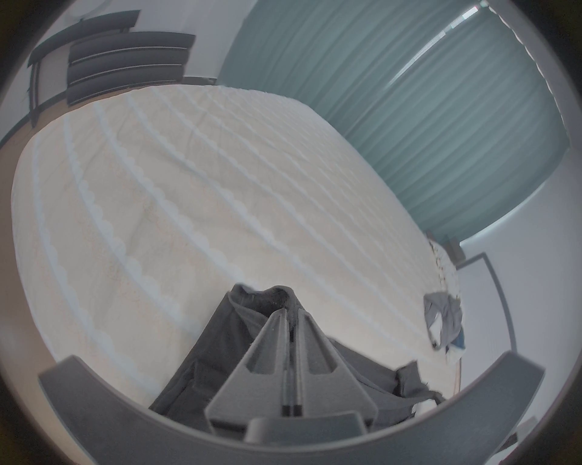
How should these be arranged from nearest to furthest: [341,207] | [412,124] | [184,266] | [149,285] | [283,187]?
[149,285]
[184,266]
[283,187]
[341,207]
[412,124]

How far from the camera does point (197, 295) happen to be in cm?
14.8

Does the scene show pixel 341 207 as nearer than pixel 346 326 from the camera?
No

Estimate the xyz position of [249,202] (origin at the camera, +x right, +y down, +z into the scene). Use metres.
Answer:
(-0.065, -0.049, 0.247)

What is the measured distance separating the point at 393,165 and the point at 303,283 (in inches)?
59.42

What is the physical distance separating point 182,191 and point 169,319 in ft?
0.53

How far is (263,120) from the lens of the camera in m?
0.43

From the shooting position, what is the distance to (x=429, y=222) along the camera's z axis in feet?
4.34

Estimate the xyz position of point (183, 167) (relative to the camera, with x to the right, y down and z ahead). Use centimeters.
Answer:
(-16.5, -10.1, 20.4)

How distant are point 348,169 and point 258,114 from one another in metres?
0.42

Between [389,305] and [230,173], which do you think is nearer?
[230,173]

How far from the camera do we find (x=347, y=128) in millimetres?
1208

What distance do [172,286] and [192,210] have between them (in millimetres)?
100

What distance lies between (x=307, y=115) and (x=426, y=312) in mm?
1133

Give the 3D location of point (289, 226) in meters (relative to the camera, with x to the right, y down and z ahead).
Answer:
(-0.001, -0.010, 0.271)

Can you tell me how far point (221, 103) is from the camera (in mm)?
359

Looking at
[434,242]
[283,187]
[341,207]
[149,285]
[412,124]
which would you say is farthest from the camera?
[434,242]

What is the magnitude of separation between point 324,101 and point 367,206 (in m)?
1.26

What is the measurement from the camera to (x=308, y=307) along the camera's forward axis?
0.22 meters

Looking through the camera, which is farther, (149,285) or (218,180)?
(218,180)

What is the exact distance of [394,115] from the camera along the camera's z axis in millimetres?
970

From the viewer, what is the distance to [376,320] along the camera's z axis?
282 mm

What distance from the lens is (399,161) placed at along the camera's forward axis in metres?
1.17
